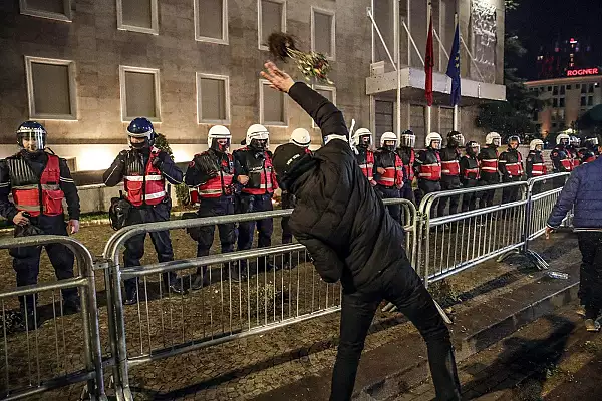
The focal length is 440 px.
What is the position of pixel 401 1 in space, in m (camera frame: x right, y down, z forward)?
(4.92, -9.72, 21.70)

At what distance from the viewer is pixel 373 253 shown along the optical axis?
2676 mm

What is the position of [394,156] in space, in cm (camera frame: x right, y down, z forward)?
(190, -89, 902)

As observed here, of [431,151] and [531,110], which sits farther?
[531,110]

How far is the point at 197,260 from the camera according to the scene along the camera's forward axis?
3330 millimetres

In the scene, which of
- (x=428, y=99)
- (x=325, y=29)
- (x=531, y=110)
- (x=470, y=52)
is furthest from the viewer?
(x=531, y=110)

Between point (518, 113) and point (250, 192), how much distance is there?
25.9 m

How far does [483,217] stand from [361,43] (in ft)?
51.9

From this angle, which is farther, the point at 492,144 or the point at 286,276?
the point at 492,144

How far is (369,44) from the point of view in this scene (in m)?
20.1

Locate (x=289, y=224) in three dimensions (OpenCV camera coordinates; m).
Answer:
(-0.06, 0.13, 2.50)

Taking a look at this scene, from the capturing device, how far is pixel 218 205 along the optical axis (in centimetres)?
612

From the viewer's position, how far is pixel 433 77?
65.2 feet

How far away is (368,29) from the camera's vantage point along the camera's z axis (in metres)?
20.1

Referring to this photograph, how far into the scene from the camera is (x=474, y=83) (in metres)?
22.1

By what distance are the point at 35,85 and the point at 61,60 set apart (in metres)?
1.04

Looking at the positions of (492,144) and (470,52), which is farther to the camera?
(470,52)

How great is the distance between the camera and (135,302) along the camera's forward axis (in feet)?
17.2

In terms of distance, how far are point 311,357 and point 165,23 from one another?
13.8 metres

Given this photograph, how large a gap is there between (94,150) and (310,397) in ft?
41.1

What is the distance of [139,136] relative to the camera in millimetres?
5113

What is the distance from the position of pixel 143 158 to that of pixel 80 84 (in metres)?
9.83

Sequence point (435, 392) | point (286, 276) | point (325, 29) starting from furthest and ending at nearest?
point (325, 29) > point (286, 276) > point (435, 392)
